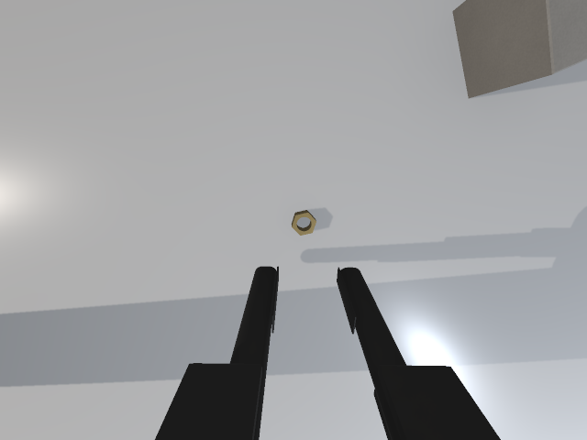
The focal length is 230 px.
### Could you figure out which of the surface at [507, 167] and the cube at pixel [518, 40] is farther away?
From the camera's viewpoint, the farther of the surface at [507, 167] and the cube at pixel [518, 40] is the surface at [507, 167].

### distance from camera to the nut at pixel [306, 228]?
The nut at pixel [306, 228] is at a depth of 14 centimeters.

### how far away is the cube at pixel [518, 40] from the nut at pixel [306, 228]
The Euclidean distance from the nut at pixel [306, 228] to the cube at pixel [518, 40] measures 12 centimeters.

### Report the depth value at the surface at [566, 220].
Measured from the camera, the surface at [566, 220] is 15 centimeters away.

### How much is the distance from the surface at [383, 123] to the surface at [139, 365]?
The distance of the surface at [383, 123] from the surface at [139, 365] is about 23 centimeters.

